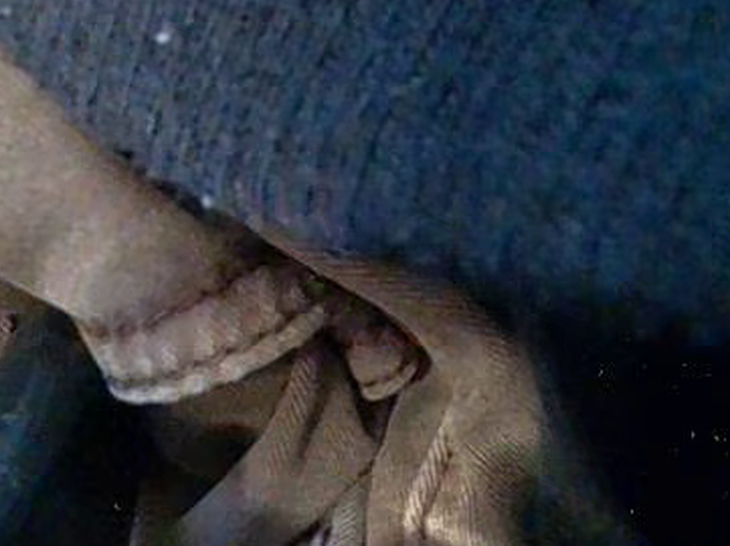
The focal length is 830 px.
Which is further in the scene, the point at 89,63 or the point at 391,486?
the point at 391,486

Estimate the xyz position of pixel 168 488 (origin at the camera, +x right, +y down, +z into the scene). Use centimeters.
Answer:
(-2.0, 2.2, 8.6)

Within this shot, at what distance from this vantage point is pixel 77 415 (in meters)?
0.066

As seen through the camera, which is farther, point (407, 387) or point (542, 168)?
point (407, 387)

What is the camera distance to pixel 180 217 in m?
0.062

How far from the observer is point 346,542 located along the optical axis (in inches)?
3.18

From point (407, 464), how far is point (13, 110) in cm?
4.6

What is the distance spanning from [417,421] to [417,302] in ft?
0.044

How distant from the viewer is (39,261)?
63 mm

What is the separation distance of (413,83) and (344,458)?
0.042 metres

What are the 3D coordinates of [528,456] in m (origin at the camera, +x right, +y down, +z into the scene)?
(0.014, 0.016, 0.073)

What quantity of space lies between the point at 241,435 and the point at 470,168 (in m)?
0.042

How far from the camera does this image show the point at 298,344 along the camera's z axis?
72 mm

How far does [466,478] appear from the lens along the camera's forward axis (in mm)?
75

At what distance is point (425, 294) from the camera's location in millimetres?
69

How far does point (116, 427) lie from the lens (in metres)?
0.074

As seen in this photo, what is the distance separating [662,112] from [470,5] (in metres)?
0.013

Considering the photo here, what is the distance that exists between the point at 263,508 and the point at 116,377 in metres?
0.022

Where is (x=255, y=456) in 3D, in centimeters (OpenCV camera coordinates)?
(-1.0, 1.7, 7.7)

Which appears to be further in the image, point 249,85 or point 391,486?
point 391,486

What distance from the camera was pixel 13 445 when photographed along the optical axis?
0.062 m
